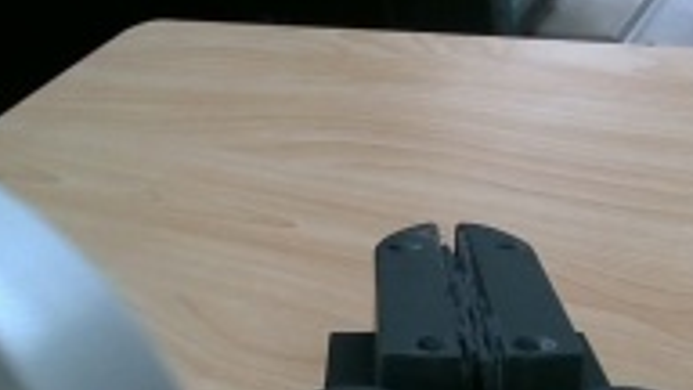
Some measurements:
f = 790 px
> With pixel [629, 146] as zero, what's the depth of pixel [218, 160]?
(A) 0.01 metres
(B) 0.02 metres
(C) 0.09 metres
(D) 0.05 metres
(C) 0.09 metres
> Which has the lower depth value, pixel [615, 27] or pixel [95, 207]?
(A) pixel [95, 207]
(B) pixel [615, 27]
(A) pixel [95, 207]
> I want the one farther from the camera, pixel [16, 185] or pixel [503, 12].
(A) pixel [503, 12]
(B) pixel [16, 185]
(A) pixel [503, 12]
